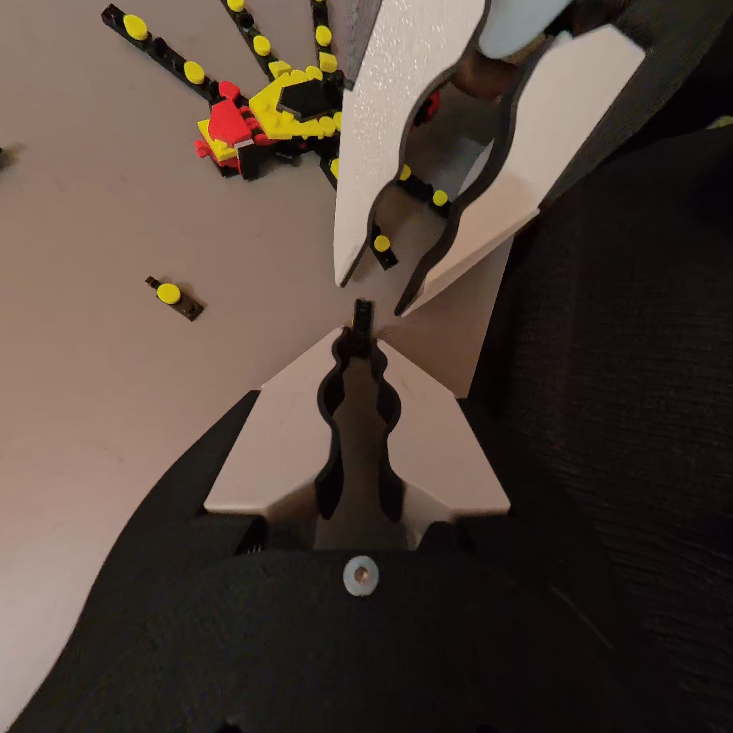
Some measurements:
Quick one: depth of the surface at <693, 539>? Roughly 11.7 cm.
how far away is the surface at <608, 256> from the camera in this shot Roughly 16.6 cm.
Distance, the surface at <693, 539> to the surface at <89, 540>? Roughly 22.6 cm.
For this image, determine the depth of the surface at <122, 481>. Roughly 11.8 cm.
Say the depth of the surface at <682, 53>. Roughly 8.2 cm.
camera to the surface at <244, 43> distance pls Roughly 15.7 cm.
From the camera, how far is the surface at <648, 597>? Roughly 12.2 cm.
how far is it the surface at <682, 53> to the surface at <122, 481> Roughly 22.1 cm.
